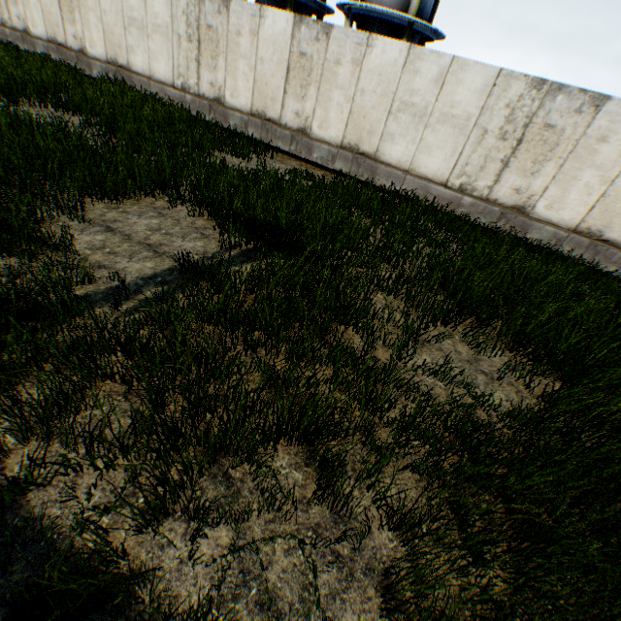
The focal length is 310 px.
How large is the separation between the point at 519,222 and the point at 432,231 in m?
3.36

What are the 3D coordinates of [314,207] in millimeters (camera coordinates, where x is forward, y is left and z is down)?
(6809, -96, -2266)

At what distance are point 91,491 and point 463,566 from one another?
269cm

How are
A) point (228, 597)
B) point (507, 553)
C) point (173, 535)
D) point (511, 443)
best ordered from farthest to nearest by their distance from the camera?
point (511, 443), point (507, 553), point (173, 535), point (228, 597)

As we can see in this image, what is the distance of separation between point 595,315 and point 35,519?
8092mm

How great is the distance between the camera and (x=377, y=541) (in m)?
2.41

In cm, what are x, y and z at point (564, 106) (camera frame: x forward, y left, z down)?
(764, -625, -503)

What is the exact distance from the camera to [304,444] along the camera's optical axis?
2.89 m

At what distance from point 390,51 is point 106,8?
37.5 feet

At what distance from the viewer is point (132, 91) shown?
11.4 metres

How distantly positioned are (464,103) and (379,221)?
432 centimetres

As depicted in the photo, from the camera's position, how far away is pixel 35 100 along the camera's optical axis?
28.7 ft

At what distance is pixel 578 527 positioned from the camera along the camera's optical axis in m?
2.47

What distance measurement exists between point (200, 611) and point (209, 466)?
849mm

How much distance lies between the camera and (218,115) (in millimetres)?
11844

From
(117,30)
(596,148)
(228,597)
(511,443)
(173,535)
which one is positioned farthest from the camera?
(117,30)

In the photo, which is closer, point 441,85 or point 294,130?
point 441,85

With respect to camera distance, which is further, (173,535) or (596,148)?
(596,148)

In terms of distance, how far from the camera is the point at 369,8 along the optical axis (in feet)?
41.4

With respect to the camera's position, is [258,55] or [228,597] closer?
[228,597]

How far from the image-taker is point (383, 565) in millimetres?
2305

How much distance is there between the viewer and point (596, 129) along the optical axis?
758 centimetres

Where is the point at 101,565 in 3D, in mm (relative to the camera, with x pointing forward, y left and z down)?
(1875, 1263, 1538)
